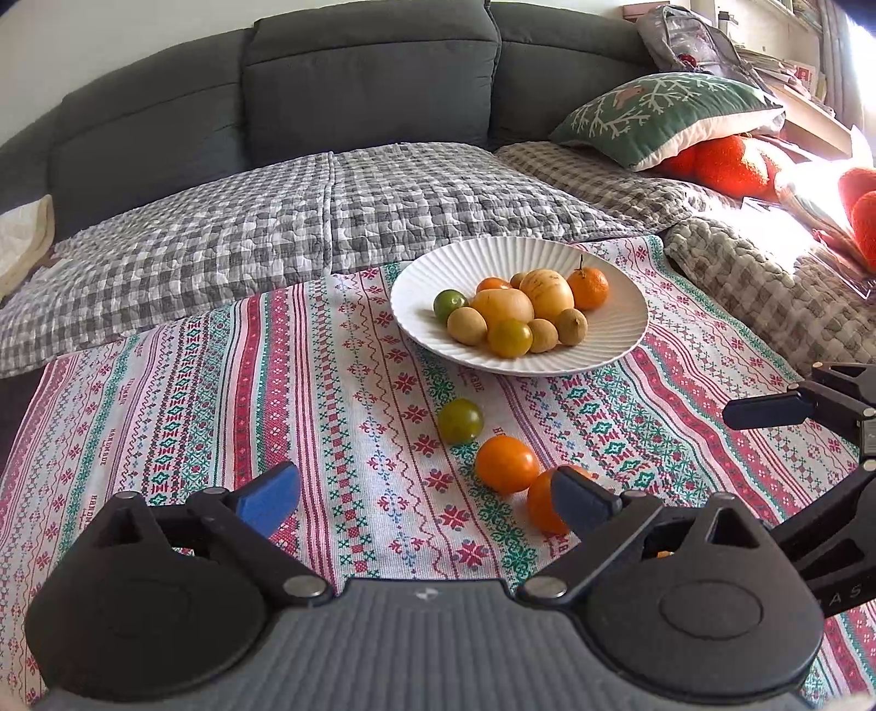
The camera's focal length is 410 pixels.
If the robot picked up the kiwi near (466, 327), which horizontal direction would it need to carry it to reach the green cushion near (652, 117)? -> right
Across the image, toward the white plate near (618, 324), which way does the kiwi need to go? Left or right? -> right
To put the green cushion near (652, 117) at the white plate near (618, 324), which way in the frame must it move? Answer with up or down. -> down
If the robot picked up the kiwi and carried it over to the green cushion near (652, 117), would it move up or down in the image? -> up
